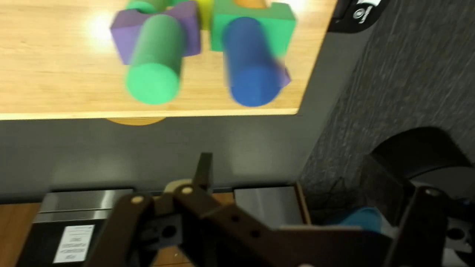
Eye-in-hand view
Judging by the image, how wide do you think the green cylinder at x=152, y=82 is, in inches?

1.3 in

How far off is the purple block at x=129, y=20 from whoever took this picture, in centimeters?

24.0 cm

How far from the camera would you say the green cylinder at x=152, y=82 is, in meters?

0.180 m

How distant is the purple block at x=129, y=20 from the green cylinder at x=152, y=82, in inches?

3.8 in

